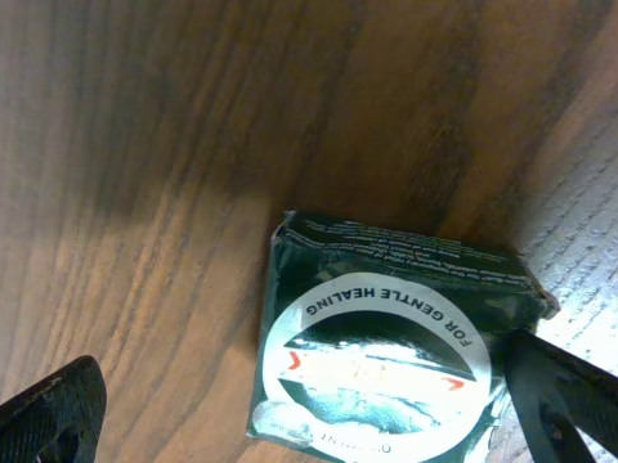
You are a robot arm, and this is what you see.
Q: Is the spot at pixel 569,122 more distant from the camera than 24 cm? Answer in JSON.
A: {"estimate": false}
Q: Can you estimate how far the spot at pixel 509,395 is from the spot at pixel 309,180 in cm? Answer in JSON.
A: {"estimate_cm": 7.4}
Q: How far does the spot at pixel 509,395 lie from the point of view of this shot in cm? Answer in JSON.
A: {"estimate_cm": 10.3}
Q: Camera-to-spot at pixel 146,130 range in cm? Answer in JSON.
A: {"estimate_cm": 12.5}
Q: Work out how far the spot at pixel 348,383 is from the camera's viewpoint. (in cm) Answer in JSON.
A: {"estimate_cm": 10.3}
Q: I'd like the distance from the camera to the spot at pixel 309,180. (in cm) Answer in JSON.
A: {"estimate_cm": 11.7}
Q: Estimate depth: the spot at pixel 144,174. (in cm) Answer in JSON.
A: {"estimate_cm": 13.0}
